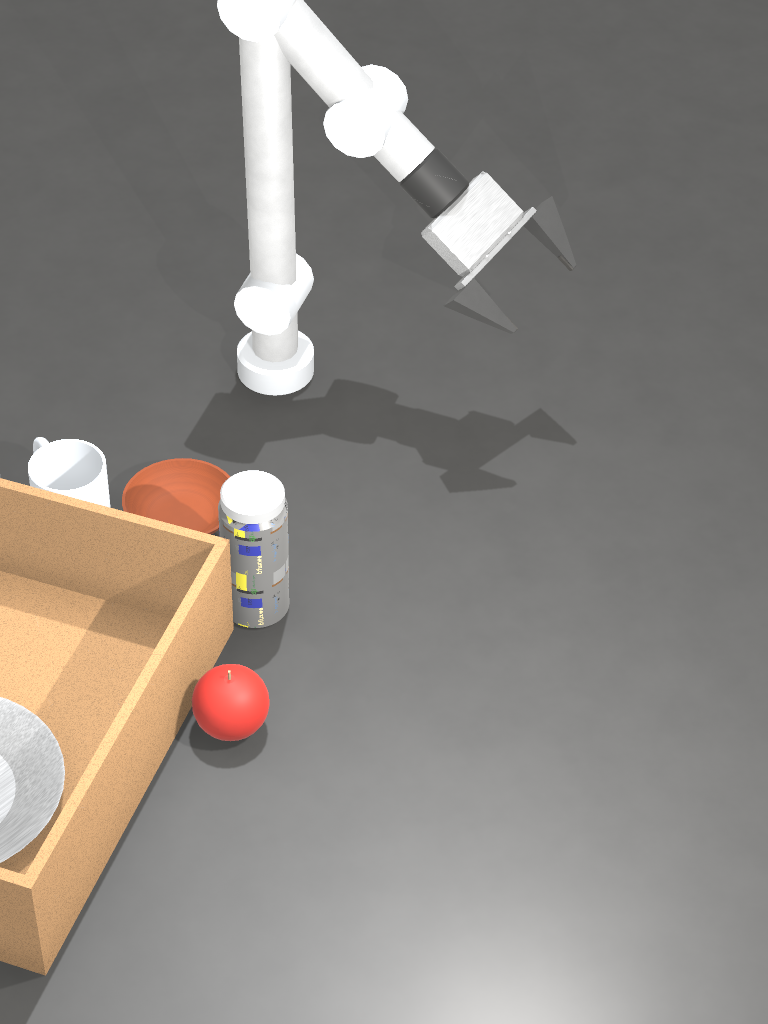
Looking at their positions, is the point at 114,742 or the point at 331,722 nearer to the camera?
the point at 114,742

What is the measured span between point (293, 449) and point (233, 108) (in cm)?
62.2

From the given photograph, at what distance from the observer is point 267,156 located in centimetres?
197.3

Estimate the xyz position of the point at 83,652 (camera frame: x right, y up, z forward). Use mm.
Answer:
(-277, -130, 1905)

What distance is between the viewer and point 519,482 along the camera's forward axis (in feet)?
6.83

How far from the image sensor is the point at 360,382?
2187mm

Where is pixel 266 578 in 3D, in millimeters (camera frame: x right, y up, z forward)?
(-107, -61, 1883)

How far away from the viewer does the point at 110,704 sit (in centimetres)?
186.2

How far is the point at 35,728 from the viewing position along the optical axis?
1817 millimetres

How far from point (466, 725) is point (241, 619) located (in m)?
0.24

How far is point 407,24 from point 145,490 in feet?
3.06

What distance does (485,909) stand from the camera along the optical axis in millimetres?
1717

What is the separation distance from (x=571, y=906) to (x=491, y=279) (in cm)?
83.9

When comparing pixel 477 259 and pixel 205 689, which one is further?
pixel 477 259

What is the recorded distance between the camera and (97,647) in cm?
191.0

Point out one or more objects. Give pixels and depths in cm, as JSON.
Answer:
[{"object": "jar", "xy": [256, 546], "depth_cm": 185.1}]

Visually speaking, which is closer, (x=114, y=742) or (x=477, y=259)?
(x=114, y=742)

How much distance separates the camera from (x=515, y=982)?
1.67 meters
